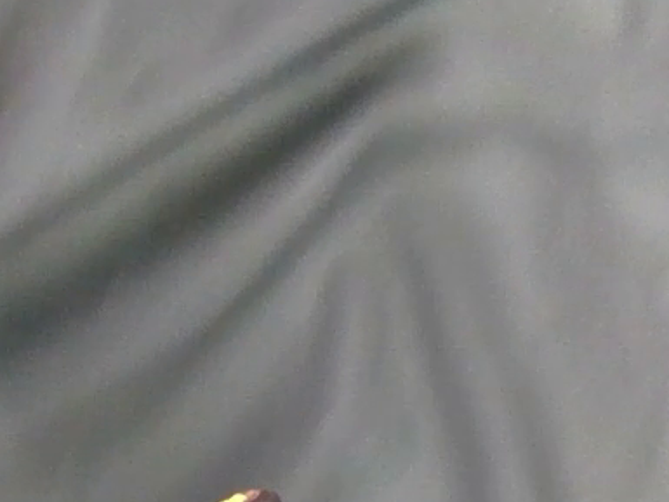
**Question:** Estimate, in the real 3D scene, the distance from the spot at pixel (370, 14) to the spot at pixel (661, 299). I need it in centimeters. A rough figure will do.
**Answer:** 10 cm.

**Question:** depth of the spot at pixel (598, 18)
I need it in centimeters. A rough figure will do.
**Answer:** 30 cm.

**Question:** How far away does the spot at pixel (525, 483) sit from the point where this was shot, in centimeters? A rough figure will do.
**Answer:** 28 cm.

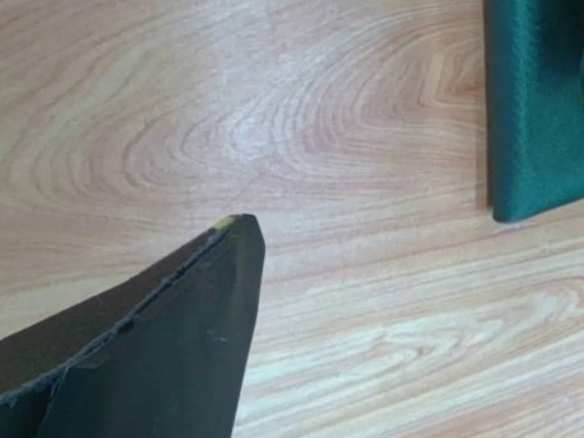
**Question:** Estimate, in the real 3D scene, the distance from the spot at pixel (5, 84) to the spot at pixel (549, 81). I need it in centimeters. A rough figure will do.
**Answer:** 16 cm.

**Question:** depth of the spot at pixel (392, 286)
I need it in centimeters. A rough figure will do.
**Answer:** 28 cm.

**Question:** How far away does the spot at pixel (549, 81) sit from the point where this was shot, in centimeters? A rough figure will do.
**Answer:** 27 cm.

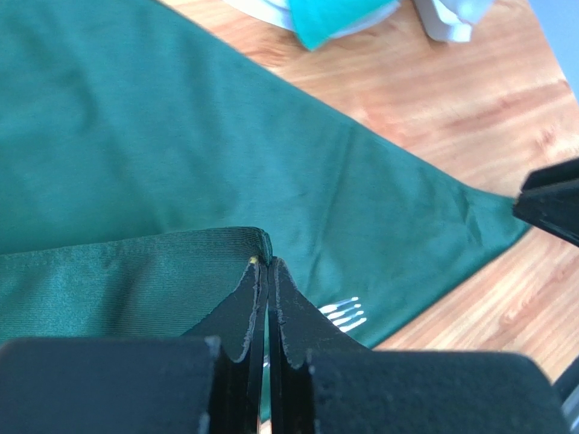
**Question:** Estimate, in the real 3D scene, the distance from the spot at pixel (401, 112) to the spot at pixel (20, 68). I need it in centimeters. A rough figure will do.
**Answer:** 30 cm.

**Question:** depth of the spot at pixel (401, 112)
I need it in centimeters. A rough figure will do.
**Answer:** 36 cm.

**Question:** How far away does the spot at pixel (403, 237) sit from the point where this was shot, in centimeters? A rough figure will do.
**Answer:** 33 cm.

